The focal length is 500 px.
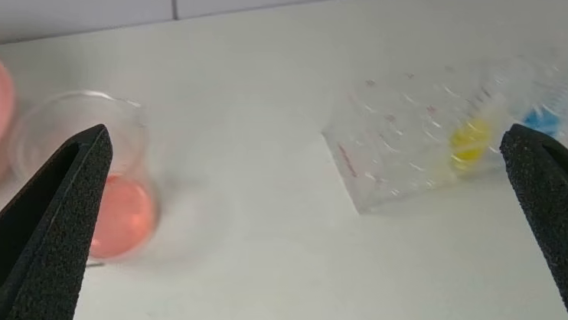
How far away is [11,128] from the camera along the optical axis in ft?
1.122

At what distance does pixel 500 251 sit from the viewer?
412 mm

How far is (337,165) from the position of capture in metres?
0.435

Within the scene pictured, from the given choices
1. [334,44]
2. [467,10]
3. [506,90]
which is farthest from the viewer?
[467,10]

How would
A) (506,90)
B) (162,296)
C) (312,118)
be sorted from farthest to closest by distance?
(312,118), (506,90), (162,296)

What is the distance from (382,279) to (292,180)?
0.361 feet

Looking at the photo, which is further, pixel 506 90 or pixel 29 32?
pixel 29 32

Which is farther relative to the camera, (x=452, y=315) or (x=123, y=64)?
(x=123, y=64)

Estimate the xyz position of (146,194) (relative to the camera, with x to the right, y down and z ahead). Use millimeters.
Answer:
(-112, 28, 401)

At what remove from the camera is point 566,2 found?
1.967ft

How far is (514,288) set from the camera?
1.298 feet

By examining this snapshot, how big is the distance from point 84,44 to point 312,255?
0.304m

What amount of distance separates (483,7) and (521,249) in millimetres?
301

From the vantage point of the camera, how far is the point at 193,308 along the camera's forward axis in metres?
0.360

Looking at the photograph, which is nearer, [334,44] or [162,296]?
[162,296]

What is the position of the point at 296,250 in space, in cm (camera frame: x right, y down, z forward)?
(1.0, 7.2, 39.3)

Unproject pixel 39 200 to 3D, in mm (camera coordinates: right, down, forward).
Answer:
(-45, 7, 89)

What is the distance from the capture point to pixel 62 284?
0.086m

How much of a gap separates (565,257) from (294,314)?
0.291 meters

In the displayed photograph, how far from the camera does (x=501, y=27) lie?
0.563 m

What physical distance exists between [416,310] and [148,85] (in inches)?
12.06

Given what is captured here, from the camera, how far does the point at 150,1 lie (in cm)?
48.1

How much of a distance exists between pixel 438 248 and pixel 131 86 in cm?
31.0
